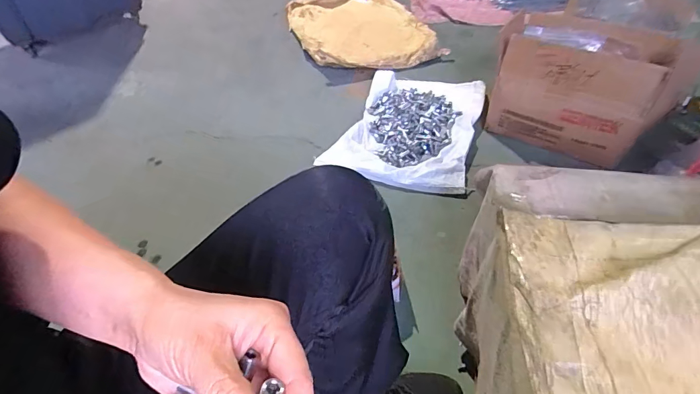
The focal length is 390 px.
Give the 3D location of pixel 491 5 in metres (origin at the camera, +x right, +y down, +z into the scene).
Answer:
(0.717, -0.969, 1.980)

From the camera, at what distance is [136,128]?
136.7 centimetres

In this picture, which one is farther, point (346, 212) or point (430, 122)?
point (430, 122)

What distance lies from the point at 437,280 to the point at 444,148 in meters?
0.408

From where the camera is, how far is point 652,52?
99.4 cm

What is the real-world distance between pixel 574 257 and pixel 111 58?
2.025 metres

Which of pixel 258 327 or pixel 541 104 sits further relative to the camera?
pixel 541 104

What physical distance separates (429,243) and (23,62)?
1.885m

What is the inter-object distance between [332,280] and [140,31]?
6.561 ft

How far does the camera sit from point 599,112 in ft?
3.144

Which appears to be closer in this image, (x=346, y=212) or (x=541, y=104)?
(x=346, y=212)

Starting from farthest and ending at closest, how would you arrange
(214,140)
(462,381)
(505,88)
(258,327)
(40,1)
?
(40,1) → (214,140) → (505,88) → (462,381) → (258,327)

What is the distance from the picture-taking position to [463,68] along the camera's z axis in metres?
1.461

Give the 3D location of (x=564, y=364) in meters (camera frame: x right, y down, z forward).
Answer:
(0.184, 0.144, 0.335)

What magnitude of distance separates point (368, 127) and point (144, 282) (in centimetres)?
99.8

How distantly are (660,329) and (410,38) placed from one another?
1.532 m

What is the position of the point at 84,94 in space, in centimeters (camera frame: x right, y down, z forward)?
(-116.5, -44.9, 171.1)

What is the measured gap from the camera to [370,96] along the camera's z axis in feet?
4.231

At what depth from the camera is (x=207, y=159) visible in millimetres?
1366

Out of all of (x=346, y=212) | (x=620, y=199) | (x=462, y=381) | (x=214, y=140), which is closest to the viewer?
(x=346, y=212)

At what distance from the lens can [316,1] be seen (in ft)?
6.725

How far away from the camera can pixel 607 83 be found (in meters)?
0.917

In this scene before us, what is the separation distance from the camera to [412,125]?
1111 millimetres
